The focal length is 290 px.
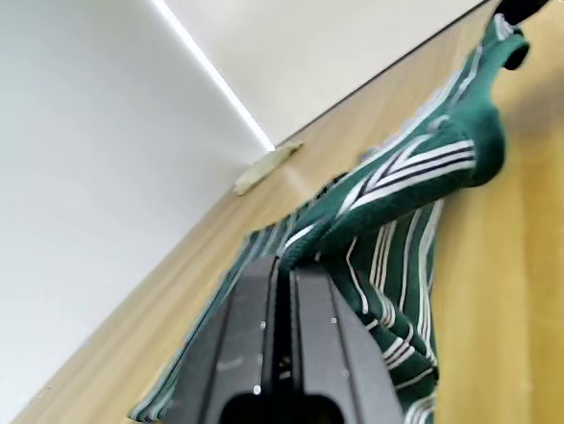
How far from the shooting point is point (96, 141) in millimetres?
715

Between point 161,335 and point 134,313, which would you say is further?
point 134,313

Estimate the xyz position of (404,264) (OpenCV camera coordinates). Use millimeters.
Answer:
(68, 29, 160)

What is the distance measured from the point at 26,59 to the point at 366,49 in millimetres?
819

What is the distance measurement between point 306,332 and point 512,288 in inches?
6.03

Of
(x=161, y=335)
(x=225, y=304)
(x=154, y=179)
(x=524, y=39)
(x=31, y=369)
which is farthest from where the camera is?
(x=154, y=179)

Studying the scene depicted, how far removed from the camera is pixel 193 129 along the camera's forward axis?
903mm

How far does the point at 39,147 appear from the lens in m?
0.632

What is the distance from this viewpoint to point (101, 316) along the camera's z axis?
61.7 centimetres

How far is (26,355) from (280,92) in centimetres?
91.4

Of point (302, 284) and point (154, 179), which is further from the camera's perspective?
point (154, 179)

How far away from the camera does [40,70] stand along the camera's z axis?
67.1cm

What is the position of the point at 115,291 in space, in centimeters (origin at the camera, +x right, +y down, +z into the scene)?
(-37.9, 18.2, 65.4)

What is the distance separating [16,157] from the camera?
60.1 cm

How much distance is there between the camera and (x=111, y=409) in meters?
0.312

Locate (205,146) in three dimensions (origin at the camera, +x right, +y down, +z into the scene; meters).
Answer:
(-0.240, -0.203, 0.919)

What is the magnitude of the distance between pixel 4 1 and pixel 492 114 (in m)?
0.978

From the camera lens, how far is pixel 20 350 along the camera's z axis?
0.508m

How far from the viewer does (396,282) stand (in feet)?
0.505

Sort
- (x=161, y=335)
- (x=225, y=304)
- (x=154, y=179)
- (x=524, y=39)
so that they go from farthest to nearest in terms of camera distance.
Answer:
(x=154, y=179) > (x=161, y=335) > (x=524, y=39) > (x=225, y=304)

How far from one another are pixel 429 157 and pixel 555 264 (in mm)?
126

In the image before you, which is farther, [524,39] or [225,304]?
[524,39]

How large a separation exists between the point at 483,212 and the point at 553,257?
0.057m
